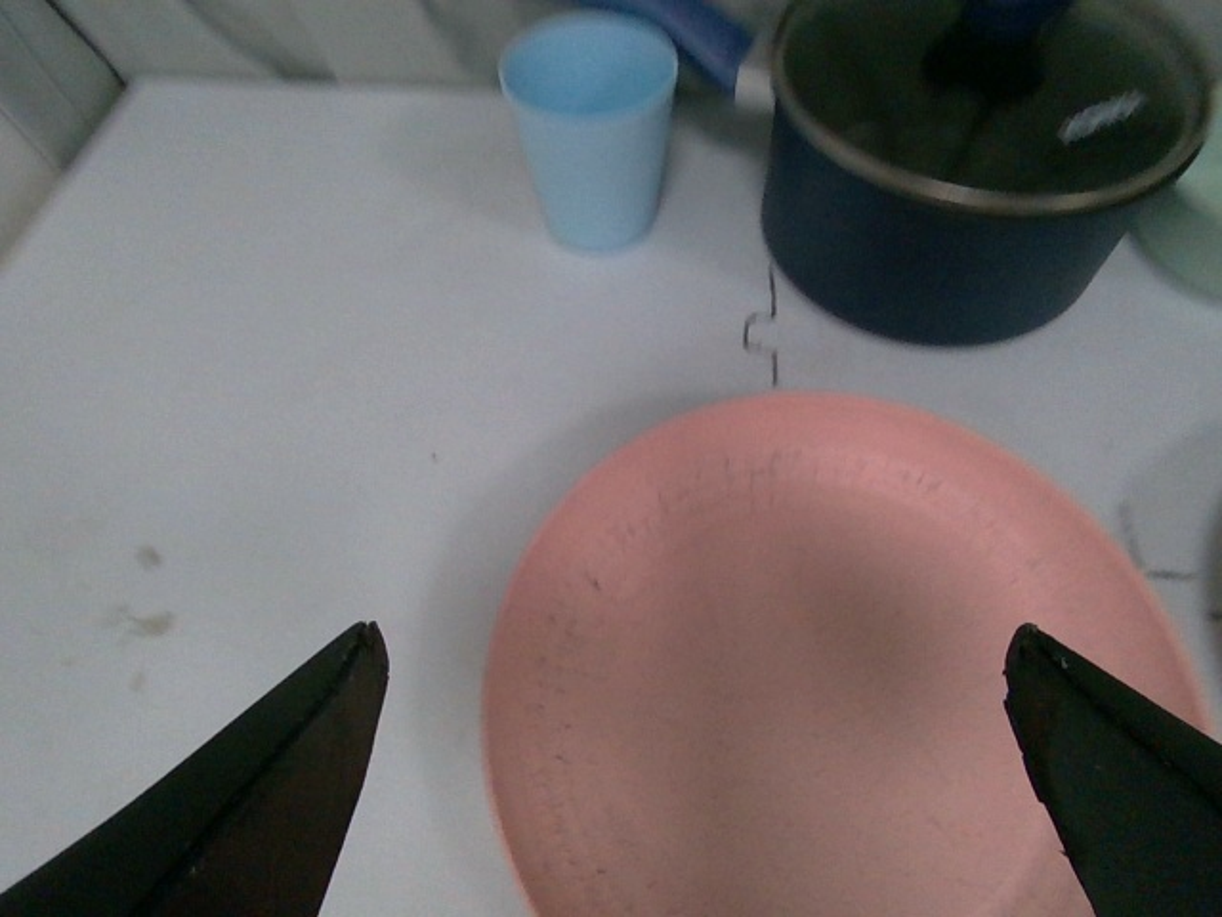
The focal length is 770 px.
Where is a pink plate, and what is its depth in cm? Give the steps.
Position in the image: (745, 686)
Edges: (491, 655), (1184, 655)
Size in pixels = 1184 - 491 = 693 px
Real size ≈ 22.2 cm
Depth = focal length × real size / size in pixels = 770 × 22.2 / 693 = 24.7 cm
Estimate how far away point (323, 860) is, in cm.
8.6
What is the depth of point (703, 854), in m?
0.24
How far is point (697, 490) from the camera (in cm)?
29.8
